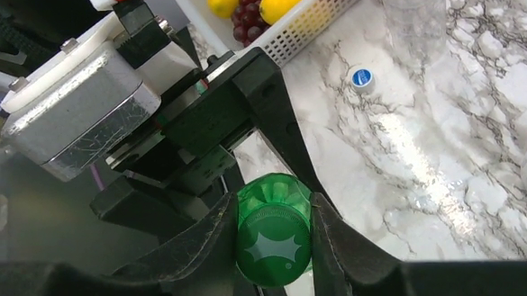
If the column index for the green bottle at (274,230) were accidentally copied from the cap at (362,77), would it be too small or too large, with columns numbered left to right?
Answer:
Too large
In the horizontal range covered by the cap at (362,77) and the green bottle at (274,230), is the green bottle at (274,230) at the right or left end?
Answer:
Left
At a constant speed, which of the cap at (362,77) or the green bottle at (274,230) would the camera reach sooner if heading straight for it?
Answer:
The green bottle
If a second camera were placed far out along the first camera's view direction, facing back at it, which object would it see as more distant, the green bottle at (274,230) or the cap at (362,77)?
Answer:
The green bottle
